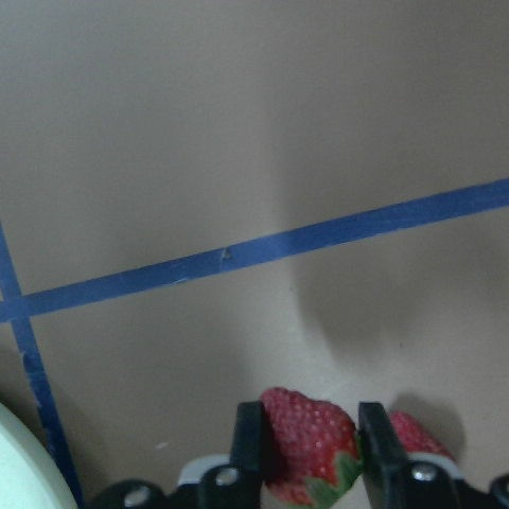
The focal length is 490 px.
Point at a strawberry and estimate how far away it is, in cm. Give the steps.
Position in the image: (315, 466)
Opposite edges: (275, 449), (356, 444)
Size in the image = √((356 − 275)² + (449 − 444)²) = 81 px
Physical size ≈ 2.3 cm
Depth = focal length × physical size / size in the image = 490 × 2.3 / 81 = 13.9 cm
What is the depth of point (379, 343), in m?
0.191
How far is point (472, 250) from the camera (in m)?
0.180
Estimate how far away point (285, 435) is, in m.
0.142
